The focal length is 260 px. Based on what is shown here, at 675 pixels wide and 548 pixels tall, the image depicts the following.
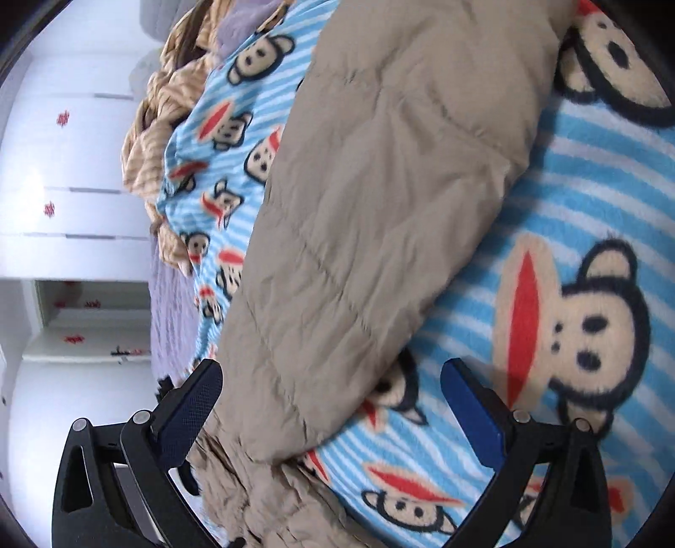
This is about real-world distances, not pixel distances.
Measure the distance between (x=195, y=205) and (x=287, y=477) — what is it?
0.368 metres

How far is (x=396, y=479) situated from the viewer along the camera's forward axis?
132mm

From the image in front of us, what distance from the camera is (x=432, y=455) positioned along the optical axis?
117mm

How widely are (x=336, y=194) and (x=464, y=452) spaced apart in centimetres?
15.3

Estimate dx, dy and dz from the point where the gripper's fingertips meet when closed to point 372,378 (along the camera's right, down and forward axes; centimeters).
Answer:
(2.2, 1.4, 0.9)

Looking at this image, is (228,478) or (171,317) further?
(171,317)

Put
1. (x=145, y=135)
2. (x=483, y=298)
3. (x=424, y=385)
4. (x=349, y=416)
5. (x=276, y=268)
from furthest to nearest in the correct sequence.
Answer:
1. (x=145, y=135)
2. (x=276, y=268)
3. (x=349, y=416)
4. (x=424, y=385)
5. (x=483, y=298)

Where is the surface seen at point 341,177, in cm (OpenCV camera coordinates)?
(0.6, -5.9, 12.9)

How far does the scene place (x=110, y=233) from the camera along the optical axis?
4.919 ft

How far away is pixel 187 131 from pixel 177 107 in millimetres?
133

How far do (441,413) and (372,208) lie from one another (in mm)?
111

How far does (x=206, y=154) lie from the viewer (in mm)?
293

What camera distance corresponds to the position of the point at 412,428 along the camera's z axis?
0.427 ft

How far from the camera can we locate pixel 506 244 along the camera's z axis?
0.093 meters

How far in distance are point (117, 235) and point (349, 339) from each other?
7.486ft

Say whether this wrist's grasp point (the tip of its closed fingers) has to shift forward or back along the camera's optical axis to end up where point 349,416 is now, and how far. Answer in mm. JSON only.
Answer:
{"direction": "forward", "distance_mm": 26}

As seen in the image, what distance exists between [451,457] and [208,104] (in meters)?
0.427

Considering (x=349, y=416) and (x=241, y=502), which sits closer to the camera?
(x=349, y=416)

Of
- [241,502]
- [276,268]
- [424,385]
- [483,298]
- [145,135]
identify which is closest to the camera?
[483,298]

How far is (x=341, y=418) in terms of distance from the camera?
0.158 m

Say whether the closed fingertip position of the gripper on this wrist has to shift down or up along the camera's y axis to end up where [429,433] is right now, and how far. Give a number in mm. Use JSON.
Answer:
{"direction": "down", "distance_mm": 45}

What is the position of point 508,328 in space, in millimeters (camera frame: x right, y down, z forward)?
(77, 17, 93)

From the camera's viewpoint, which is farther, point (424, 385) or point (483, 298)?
point (424, 385)

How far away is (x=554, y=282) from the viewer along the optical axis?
0.075 metres

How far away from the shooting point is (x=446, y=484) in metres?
0.106

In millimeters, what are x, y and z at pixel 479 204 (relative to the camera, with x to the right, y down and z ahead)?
(54, -30, 80)

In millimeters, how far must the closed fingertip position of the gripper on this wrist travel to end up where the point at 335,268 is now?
50
